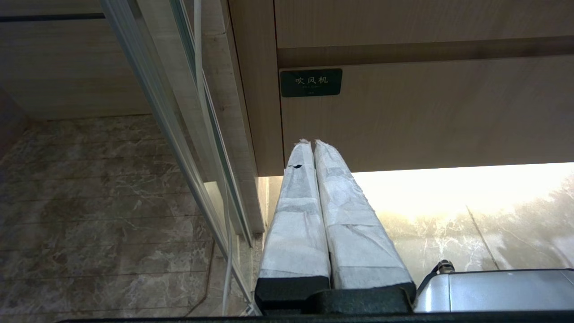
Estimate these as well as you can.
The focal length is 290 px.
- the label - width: 47 millimeters
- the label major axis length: 102 millimeters
